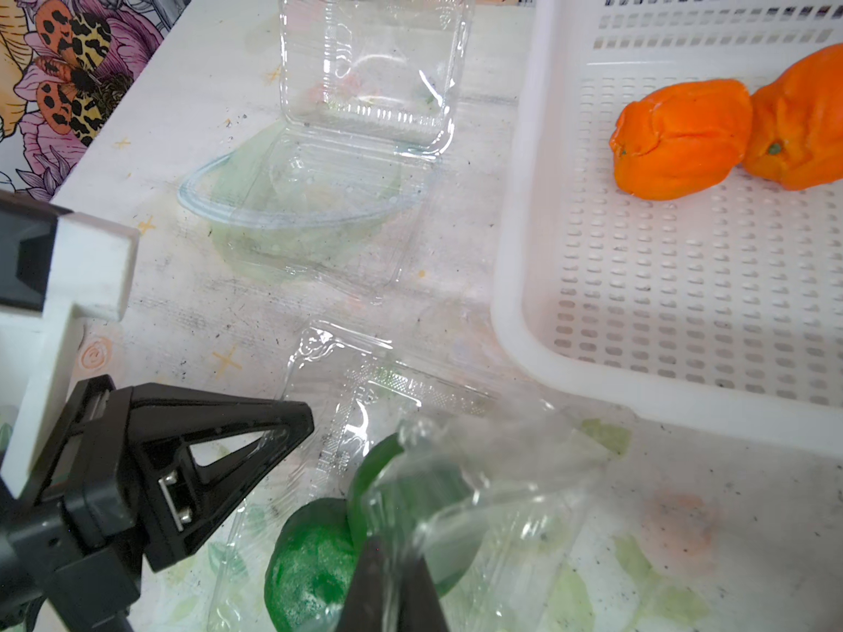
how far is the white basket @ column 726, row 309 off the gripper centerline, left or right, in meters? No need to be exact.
Right by 0.23m
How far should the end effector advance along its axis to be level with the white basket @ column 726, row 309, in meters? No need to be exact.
0.17m
